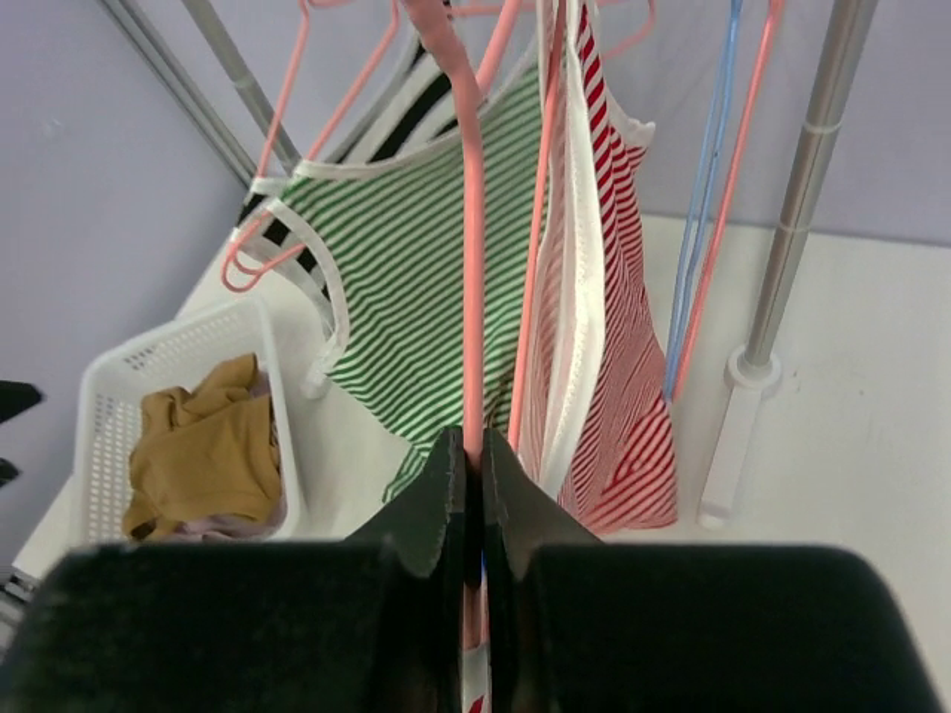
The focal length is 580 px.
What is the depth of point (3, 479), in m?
0.30
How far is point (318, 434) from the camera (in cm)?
74.5
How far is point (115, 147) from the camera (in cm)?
81.4
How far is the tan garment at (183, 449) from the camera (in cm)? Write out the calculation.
True size ≈ 15.6 cm
Endpoints: (131, 458), (271, 436)
Size in the image = sqrt((271 - 131)^2 + (458 - 436)^2) = 142 px
Depth = focal length * true size / size in the image = 580 * 15.6 / 142 = 63.7 cm
